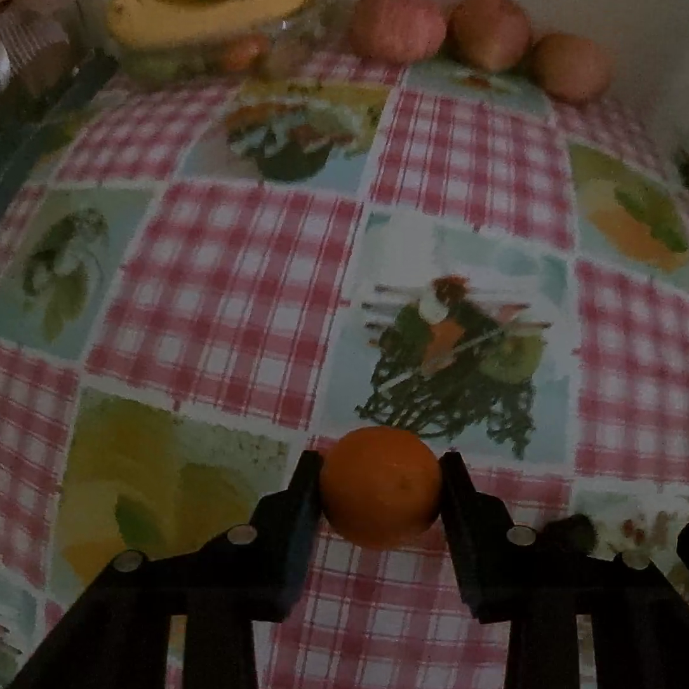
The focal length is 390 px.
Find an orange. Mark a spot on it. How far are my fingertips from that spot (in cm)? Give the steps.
Where the fingertips would meet: at (375, 459), depth ≈ 13.1 cm
Orange: at (381, 474), depth ≈ 9.7 cm
Ahead = object depth - fingertip depth = 9.7 - 13.1 = -3.4 cm
Right of the fingertips ≈ 0.2 cm
Down from the fingertips ≈ -0.5 cm
Distance = sqrt(ahead^2 + right^2 + down^2) = sqrt((-3.4)^2 + 0.2^2 + (-0.5)^2) = 3.4 cm
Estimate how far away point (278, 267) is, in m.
0.188
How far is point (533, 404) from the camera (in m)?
0.175
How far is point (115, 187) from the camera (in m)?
0.200
